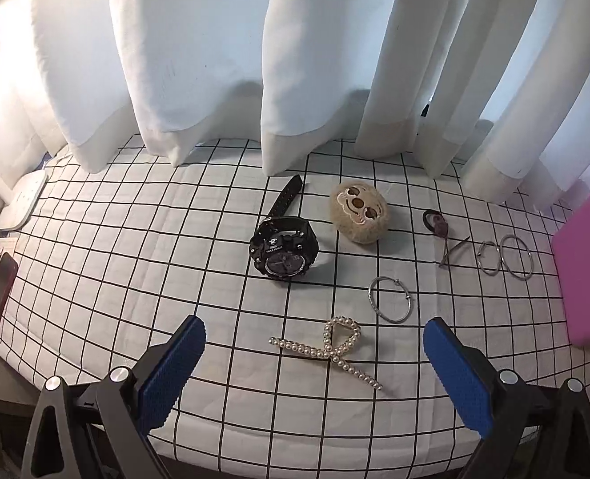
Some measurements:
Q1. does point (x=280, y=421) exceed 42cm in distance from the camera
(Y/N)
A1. N

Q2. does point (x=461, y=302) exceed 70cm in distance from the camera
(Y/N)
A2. N

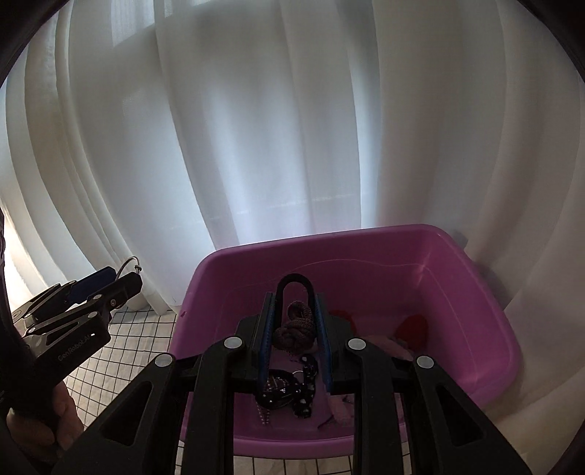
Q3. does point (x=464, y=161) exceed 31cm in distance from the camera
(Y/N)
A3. N

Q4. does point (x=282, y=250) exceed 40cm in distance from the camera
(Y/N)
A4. N

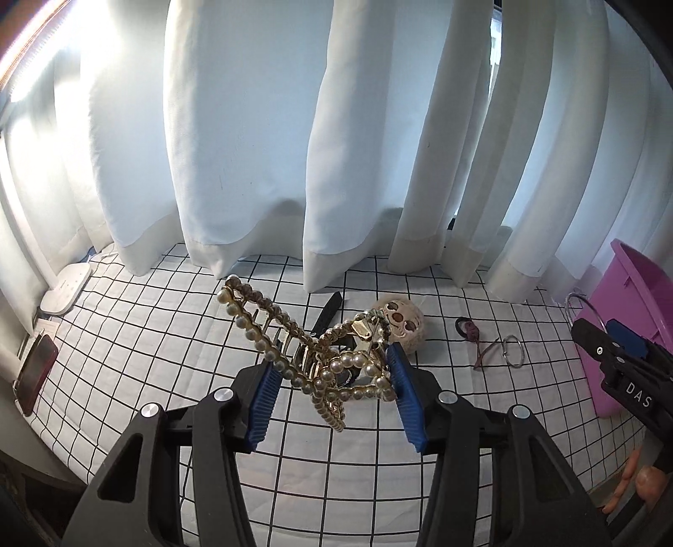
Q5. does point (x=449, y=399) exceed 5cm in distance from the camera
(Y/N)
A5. Y

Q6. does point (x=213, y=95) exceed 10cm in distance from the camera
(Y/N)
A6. Y

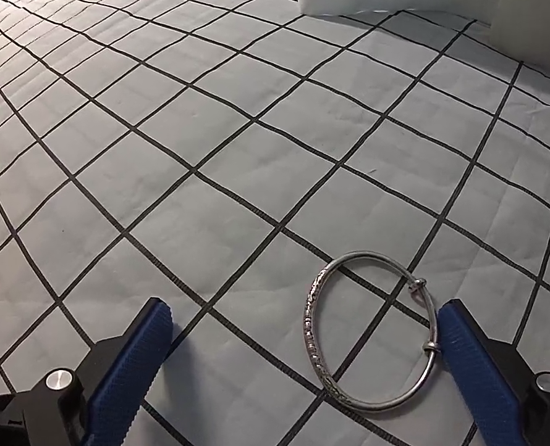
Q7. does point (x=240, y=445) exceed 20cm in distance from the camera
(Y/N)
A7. N

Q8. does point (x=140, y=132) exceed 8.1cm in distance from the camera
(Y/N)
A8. Y

